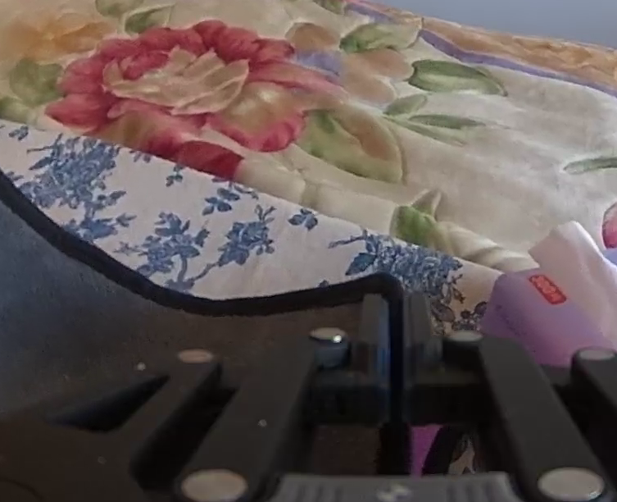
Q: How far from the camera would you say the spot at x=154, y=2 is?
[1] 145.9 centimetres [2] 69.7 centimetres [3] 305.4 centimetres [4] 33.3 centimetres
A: [2]
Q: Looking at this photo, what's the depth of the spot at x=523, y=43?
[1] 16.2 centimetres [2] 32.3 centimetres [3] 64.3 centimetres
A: [3]
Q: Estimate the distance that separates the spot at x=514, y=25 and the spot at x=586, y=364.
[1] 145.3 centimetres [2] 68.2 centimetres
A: [1]
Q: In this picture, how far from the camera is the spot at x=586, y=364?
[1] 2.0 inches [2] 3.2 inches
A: [2]
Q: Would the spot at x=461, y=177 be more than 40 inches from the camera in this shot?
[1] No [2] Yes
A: [1]
